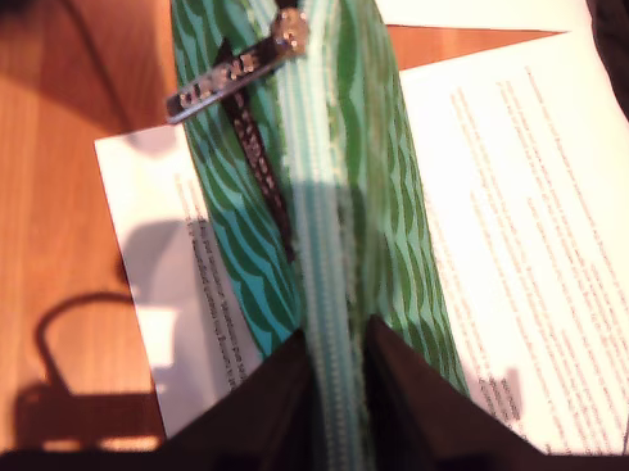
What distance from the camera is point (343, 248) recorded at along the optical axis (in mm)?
108

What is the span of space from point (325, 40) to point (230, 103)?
2.8 centimetres

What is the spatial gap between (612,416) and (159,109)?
23.4 centimetres

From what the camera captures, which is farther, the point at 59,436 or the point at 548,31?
the point at 548,31

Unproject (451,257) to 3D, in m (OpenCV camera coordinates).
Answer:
(0.060, 0.010, 0.253)

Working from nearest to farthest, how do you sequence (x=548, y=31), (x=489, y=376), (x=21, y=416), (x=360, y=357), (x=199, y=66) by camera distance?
1. (x=360, y=357)
2. (x=199, y=66)
3. (x=21, y=416)
4. (x=489, y=376)
5. (x=548, y=31)

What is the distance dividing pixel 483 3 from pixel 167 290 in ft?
0.67

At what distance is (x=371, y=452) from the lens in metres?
0.10

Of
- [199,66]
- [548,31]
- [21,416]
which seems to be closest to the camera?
[199,66]

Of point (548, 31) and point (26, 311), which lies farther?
point (548, 31)

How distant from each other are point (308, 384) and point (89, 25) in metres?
0.22

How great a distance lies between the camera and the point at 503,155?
0.27m

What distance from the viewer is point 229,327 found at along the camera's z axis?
9.29 inches

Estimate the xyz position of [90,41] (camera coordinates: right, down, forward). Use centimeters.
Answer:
(-9.7, -8.4, 25.4)

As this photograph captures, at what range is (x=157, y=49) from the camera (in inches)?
10.13

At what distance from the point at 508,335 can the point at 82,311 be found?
0.17 meters

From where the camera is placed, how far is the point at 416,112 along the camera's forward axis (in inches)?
10.47

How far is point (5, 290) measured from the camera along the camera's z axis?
0.23m

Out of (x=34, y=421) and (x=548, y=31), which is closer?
(x=34, y=421)

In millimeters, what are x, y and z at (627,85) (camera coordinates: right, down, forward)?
(152, -73, 276)

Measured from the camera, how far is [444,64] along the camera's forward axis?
10.76 inches

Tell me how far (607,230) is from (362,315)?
0.651 feet

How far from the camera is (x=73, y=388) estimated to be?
225 millimetres
